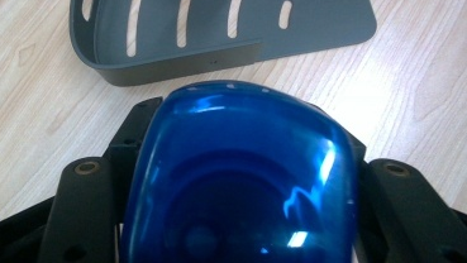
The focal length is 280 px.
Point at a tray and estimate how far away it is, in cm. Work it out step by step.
Pixel: (205, 36)
Edge pixels: (70, 22), (375, 22)
Size in the image = 375 - 70 = 305 px
Physical size ≈ 22.5 cm
Depth = focal length * physical size / size in the image = 280 * 22.5 / 305 = 20.7 cm
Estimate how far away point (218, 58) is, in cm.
18.9
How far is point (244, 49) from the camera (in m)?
0.18
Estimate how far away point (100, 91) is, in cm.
21.4
